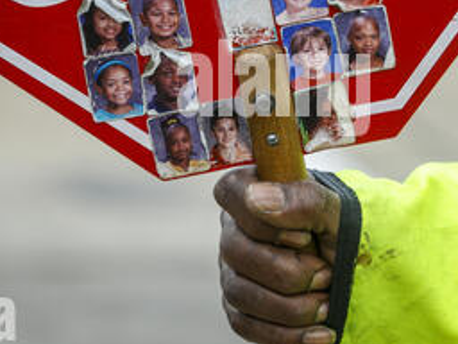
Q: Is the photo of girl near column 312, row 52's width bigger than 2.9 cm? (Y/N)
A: Y
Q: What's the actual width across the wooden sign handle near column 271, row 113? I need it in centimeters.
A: 2.8 cm
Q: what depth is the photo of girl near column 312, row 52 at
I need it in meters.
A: 0.912 m
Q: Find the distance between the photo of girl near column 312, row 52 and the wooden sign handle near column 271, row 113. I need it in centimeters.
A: 4.8 cm
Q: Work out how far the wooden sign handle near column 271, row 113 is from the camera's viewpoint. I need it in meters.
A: 0.901 m
